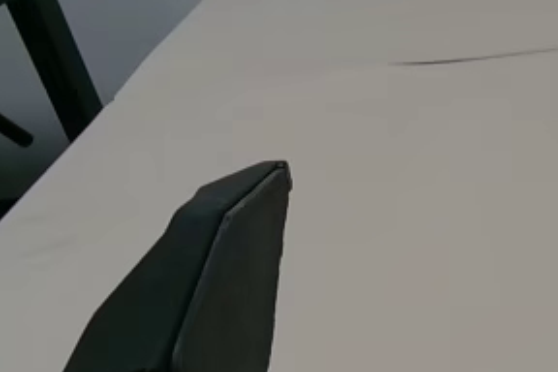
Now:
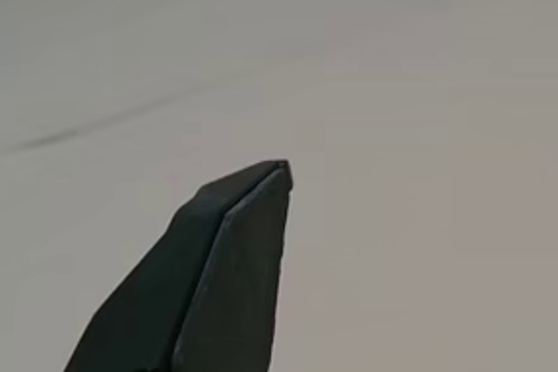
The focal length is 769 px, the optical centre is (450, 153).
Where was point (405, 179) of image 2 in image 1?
out of view
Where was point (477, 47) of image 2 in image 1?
out of view
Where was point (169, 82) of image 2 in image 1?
[523, 37]
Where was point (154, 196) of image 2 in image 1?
[504, 139]
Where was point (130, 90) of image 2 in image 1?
[484, 38]
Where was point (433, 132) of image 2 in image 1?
out of view
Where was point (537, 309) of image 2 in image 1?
out of view
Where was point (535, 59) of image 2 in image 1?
out of view
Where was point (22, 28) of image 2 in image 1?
out of view
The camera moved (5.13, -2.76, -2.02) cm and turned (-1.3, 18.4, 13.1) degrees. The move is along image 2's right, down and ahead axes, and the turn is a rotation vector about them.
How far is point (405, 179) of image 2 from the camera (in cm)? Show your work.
Same point in image 1: out of view, so can't triangulate
Depth ≈ 34.3 cm
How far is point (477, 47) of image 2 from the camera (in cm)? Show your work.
Same point in image 1: out of view, so can't triangulate
Depth ≈ 43.3 cm
